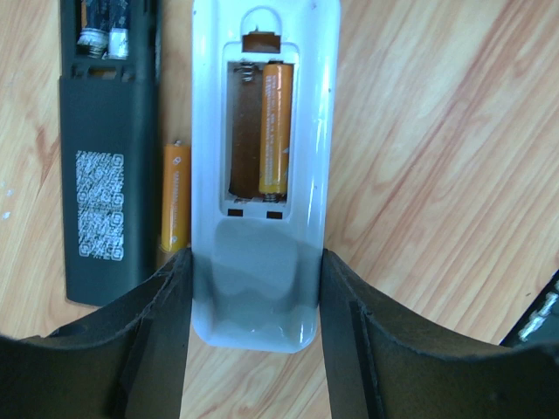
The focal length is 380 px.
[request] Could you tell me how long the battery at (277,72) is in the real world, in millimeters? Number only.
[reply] 44
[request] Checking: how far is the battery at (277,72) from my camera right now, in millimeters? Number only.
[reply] 120
